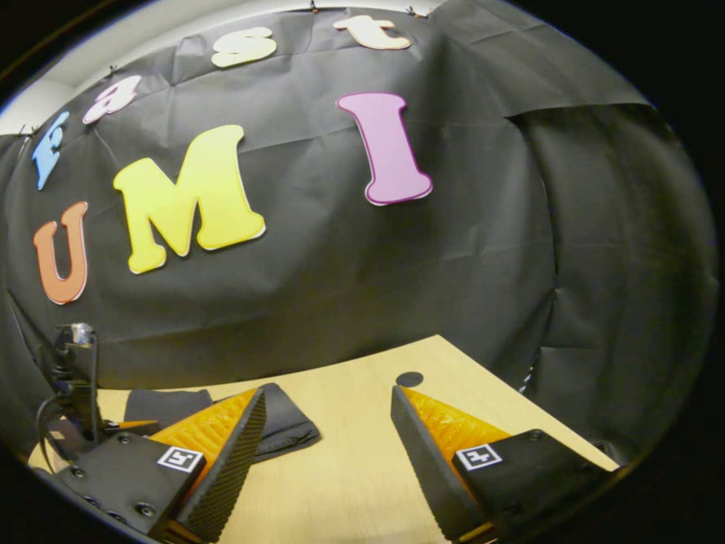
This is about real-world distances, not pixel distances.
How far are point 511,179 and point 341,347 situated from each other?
676mm

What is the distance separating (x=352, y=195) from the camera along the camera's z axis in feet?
1.729

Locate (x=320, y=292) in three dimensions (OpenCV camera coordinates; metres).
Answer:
(-0.092, 0.051, 0.565)

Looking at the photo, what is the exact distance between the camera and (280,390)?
0.499m

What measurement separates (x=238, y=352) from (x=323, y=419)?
286mm

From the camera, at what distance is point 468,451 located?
6.6cm

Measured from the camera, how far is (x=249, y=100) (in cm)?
46.7

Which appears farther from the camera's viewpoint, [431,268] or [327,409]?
[431,268]

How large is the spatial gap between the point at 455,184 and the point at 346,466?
0.687 metres

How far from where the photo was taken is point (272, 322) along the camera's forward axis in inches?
21.92

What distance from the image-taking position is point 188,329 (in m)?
0.509

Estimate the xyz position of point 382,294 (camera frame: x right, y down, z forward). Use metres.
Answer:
(0.046, 0.057, 0.603)

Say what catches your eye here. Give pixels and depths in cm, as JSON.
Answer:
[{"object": "jeans", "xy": [285, 426], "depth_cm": 36.0}]

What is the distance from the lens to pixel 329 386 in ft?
1.722

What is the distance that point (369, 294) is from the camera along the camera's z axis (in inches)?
23.44

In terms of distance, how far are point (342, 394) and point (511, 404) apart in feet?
1.114
